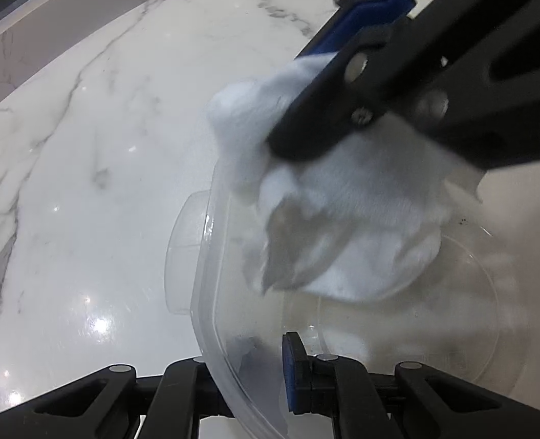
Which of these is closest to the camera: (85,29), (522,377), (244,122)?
(244,122)

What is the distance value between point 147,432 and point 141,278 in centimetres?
14.1

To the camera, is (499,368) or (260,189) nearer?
(260,189)

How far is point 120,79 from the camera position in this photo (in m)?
0.313

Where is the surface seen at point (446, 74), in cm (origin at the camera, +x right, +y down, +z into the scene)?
(2.6, -2.2, 5.0)

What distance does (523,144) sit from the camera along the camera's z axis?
1.77 inches

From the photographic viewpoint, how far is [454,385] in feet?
0.245

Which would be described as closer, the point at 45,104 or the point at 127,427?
the point at 127,427

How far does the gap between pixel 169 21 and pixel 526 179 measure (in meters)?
0.365

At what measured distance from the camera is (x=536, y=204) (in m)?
0.178

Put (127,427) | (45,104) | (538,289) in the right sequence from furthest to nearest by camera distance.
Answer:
(45,104)
(538,289)
(127,427)

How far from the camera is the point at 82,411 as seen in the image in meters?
0.076

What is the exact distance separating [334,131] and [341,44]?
0.082 feet

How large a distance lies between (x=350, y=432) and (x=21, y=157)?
0.336 m

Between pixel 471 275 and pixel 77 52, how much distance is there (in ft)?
1.460

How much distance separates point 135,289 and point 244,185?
0.364ft

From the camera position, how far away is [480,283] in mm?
161

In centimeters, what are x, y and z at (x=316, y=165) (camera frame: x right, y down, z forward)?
(1.3, -1.5, 10.7)

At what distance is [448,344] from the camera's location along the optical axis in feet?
0.488

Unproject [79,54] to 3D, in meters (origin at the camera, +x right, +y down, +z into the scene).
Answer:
(-0.216, -0.193, 0.370)

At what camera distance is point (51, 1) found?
37.22 inches

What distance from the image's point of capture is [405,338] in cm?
15.4
